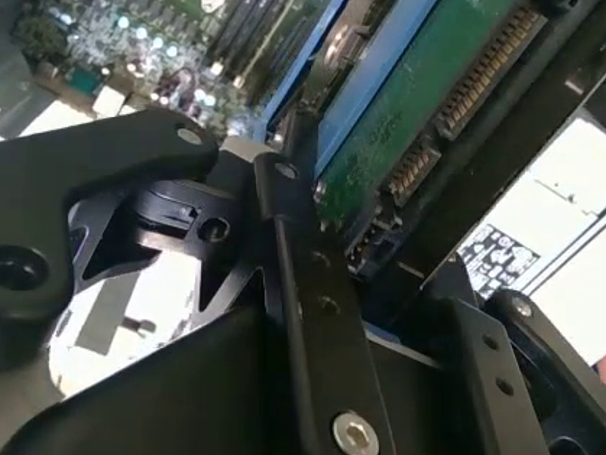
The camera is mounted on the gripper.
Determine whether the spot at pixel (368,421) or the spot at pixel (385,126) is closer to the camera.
The spot at pixel (368,421)

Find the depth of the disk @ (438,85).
Approximately 10.5 centimeters

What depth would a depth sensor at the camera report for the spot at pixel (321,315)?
Approximately 8.3 centimeters

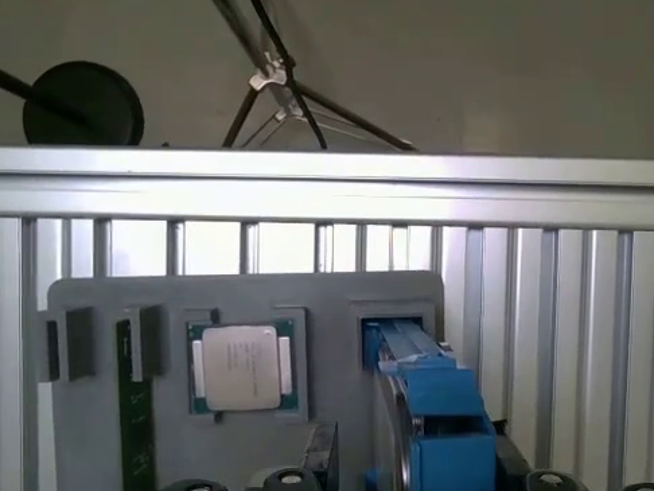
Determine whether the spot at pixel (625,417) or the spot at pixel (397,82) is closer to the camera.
The spot at pixel (625,417)

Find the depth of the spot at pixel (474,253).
Approximately 27.7 centimeters

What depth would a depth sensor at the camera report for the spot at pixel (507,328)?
Approximately 27.4 centimeters

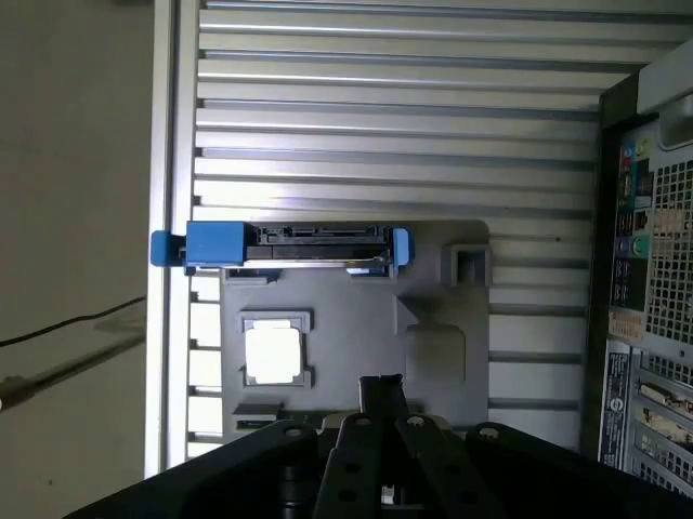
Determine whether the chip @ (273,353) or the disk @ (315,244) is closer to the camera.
The disk

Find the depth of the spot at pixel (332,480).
Approximately 8.0 centimeters

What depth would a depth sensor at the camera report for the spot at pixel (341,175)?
Approximately 34.6 centimeters

